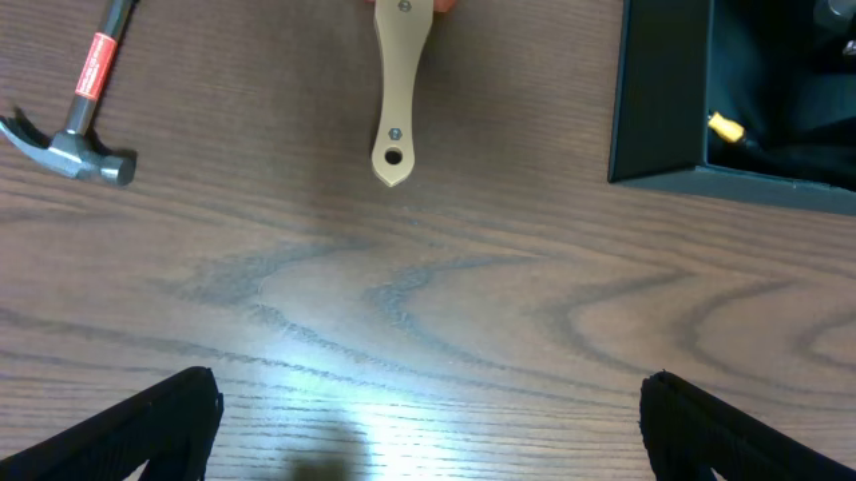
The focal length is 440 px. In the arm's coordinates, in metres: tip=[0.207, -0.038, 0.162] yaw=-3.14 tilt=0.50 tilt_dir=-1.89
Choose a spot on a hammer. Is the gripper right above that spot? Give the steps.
Hammer: pixel (67, 155)
Where the gripper would land: (380, 300)
Error right in the picture ≈ -0.167 m
Error up in the picture ≈ 0.079 m
Picture right, in the arm's axes = (cos(yaw), sin(yaw)) = (cos(-3.14), sin(-3.14)) = (-1.000, -0.002)
Picture up, in the arm's axes = (-sin(yaw), cos(yaw)) = (0.002, -1.000)
Move = error right × picture right + error up × picture up = -0.167 × (-1.000, -0.002) + 0.079 × (0.002, -1.000) = (0.167, -0.079) m
Goal = tip + move = (0.207, -0.038) + (0.167, -0.079) = (0.374, -0.117) m
Length of the move = √(0.167² + (-0.079)²) = 0.185 m
Lined up (within 0.02 m)? 0.185 ≥ 0.02, so no
